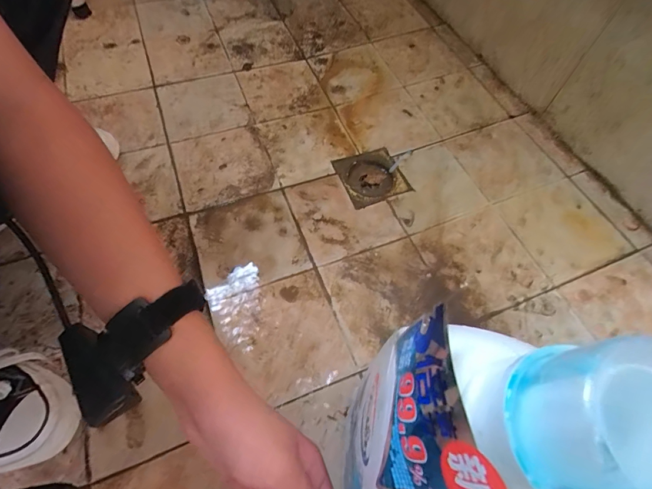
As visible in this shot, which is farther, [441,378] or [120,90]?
[120,90]

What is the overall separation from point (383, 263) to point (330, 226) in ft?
0.312

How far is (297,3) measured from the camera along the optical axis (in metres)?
0.754

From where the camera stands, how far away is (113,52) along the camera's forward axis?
0.668 m

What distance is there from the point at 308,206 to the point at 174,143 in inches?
10.21

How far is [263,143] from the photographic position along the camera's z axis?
0.574 m

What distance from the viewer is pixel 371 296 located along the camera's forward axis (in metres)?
0.456

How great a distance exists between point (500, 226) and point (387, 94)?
32.7cm

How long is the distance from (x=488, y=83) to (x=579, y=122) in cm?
17.3

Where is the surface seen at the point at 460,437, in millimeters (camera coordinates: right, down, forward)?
(50, 71, 125)

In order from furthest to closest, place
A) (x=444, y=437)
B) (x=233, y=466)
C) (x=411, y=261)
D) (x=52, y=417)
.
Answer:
(x=411, y=261)
(x=52, y=417)
(x=233, y=466)
(x=444, y=437)

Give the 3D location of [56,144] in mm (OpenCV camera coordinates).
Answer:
(-184, -68, 231)

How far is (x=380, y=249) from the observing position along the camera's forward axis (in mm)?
490

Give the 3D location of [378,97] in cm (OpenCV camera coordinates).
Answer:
(10.0, -28.0, 64.4)

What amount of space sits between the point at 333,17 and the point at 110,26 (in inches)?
18.44

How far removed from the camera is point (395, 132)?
1.960ft

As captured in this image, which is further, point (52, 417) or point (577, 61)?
point (577, 61)

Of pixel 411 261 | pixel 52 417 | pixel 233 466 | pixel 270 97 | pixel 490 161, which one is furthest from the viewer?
pixel 270 97

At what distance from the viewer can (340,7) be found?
2.458 feet

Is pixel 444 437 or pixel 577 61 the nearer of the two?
pixel 444 437

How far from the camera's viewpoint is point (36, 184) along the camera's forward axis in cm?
21.6

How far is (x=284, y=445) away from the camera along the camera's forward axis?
21.7 centimetres

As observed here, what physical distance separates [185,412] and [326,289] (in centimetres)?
25.7
